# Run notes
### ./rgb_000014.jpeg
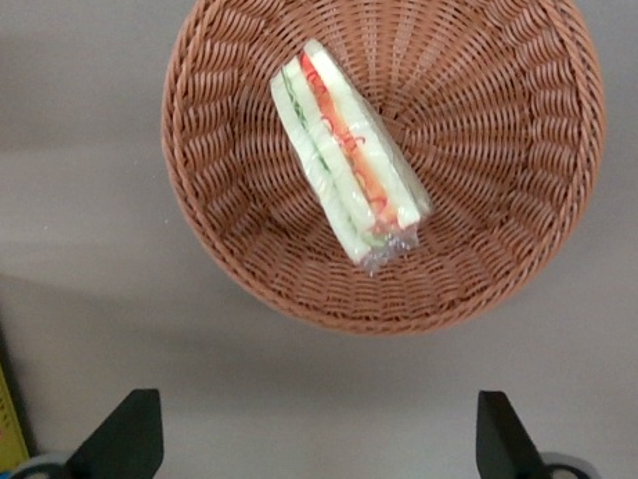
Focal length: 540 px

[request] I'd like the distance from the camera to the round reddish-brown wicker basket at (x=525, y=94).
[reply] 36.7 cm
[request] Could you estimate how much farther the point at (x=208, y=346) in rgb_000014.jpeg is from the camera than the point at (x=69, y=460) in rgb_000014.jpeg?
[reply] 38.5 cm
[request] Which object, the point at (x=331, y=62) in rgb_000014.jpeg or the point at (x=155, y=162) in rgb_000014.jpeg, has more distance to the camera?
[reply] The point at (x=155, y=162) in rgb_000014.jpeg
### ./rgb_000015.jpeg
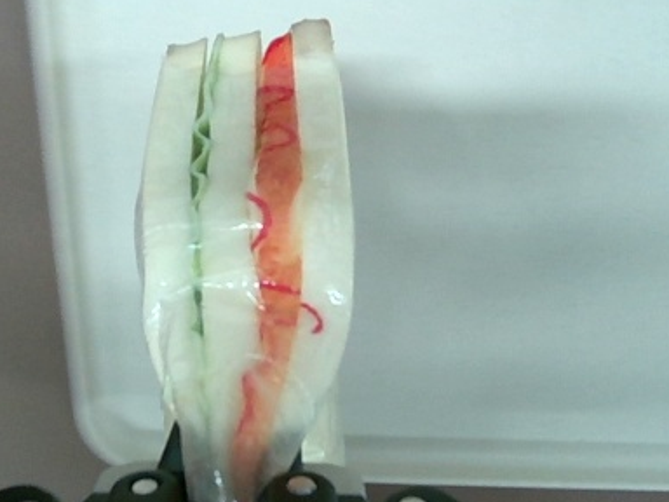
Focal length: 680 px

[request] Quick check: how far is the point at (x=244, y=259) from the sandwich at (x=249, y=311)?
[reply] 1.2 cm
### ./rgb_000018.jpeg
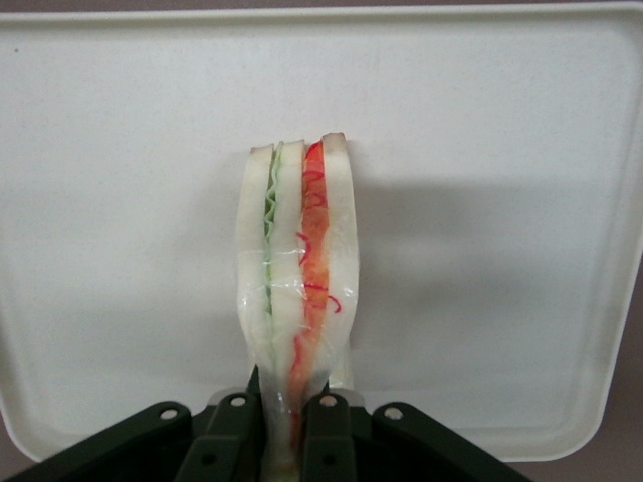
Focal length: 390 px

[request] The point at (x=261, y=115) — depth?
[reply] 20.0 cm
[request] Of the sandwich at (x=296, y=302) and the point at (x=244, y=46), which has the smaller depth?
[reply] The sandwich at (x=296, y=302)
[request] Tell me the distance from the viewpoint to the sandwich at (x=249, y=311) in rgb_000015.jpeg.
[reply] 13.4 cm
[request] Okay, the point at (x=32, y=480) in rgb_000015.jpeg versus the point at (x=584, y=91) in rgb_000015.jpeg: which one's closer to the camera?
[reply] The point at (x=584, y=91) in rgb_000015.jpeg
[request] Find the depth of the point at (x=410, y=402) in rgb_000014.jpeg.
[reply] 50.7 cm
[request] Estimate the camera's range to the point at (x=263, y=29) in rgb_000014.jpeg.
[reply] 37.2 cm
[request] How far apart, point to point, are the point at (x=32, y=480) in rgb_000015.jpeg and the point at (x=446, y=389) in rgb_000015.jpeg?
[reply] 21.5 cm
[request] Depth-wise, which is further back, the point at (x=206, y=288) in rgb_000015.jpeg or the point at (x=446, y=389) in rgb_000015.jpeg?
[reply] The point at (x=446, y=389) in rgb_000015.jpeg
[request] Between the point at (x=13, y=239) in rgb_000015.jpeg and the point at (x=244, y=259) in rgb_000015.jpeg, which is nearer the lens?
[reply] The point at (x=244, y=259) in rgb_000015.jpeg
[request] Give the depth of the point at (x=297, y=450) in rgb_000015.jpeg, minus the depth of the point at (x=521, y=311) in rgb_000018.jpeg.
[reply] -10.8 cm
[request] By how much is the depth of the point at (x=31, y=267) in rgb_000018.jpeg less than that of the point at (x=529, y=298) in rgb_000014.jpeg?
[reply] 22.4 cm
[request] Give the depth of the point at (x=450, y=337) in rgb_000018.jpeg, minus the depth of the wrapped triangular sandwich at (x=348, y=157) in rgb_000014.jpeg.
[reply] -7.6 cm
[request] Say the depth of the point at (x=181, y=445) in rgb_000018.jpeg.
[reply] 10.5 cm
